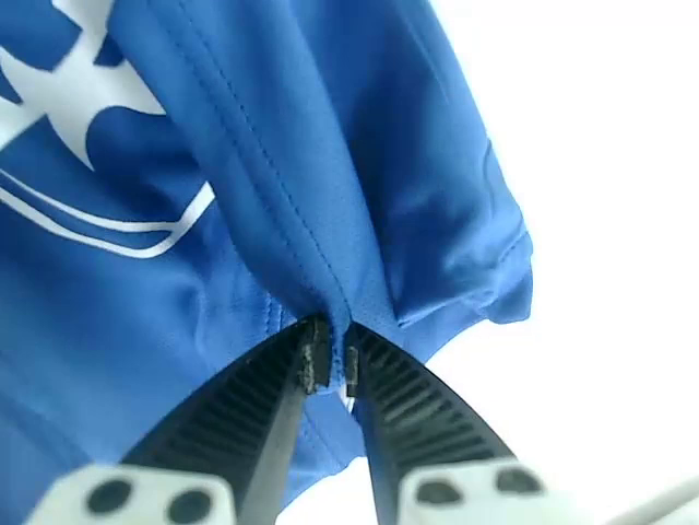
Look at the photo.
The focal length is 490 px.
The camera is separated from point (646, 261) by 17.5 centimetres.
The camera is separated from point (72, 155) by 13.8 centimetres.
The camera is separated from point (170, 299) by 15.5 centimetres.
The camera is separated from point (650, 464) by 20.2 centimetres.
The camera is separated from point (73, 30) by 13.1 centimetres.
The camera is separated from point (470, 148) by 14.6 centimetres.
